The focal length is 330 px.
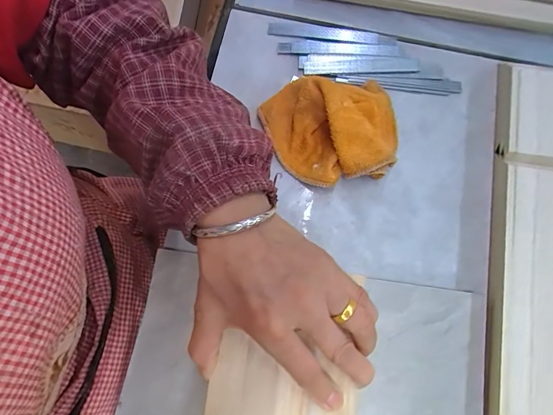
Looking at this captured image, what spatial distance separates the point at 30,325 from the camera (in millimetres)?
151

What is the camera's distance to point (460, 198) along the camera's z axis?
0.314 m

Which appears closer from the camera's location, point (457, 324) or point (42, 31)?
point (42, 31)

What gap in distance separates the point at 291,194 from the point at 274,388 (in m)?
0.169

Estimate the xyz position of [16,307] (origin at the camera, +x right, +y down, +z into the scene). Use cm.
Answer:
(-11.2, 4.3, 14.2)

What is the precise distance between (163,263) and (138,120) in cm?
15.1

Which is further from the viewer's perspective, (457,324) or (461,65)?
(461,65)

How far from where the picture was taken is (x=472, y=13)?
0.363 m

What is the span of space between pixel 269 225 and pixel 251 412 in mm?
128

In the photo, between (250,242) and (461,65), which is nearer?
(250,242)

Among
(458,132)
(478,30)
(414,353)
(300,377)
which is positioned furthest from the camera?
(478,30)

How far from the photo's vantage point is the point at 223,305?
203mm

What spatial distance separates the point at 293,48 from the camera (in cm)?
34.7

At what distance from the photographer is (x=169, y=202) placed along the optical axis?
20.7 centimetres

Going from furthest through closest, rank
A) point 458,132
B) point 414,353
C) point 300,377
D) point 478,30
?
point 478,30 → point 458,132 → point 414,353 → point 300,377

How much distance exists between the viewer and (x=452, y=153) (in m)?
0.329

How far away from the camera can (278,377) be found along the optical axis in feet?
0.735

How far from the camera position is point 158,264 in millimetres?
302

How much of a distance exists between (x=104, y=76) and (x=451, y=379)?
0.360 m

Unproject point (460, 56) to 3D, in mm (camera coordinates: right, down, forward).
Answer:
(200, -165, 357)

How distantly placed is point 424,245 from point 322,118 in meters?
0.153

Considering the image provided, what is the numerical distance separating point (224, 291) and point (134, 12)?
7.43 inches

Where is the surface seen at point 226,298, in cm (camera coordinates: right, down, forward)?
(-3.0, 5.5, 19.8)
